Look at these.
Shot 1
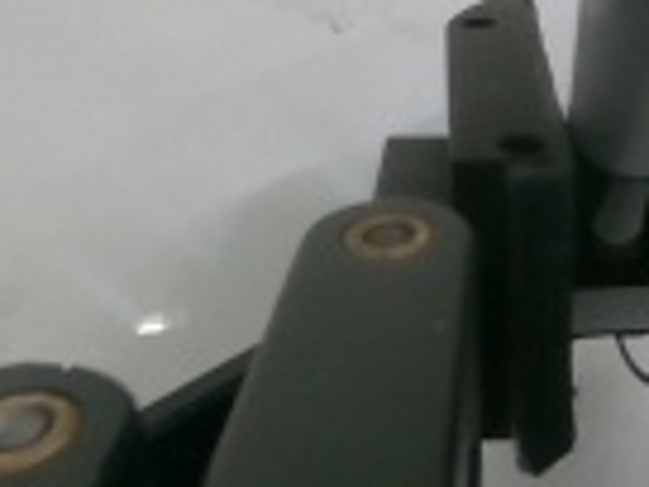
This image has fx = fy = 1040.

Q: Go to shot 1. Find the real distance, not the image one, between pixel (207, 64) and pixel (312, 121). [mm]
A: 14
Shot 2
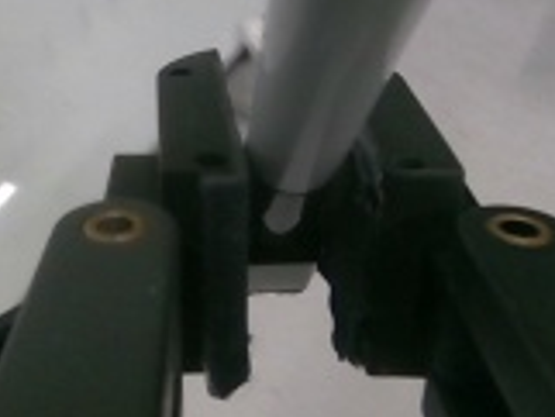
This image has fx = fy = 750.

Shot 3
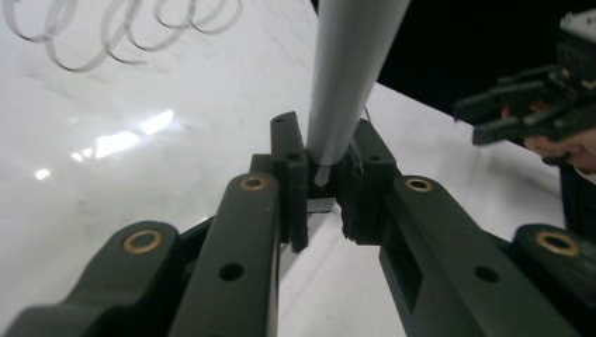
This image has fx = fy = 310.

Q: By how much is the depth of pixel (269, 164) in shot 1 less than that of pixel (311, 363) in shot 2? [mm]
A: 96
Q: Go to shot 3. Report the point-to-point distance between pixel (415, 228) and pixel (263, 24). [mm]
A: 234
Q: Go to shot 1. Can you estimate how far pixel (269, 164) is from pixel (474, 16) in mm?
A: 31
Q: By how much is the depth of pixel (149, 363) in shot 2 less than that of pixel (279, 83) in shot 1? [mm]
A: 66
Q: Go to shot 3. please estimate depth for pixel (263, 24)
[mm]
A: 251
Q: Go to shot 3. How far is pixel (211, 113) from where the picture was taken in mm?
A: 193
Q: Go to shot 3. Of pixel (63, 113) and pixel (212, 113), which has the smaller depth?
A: pixel (63, 113)
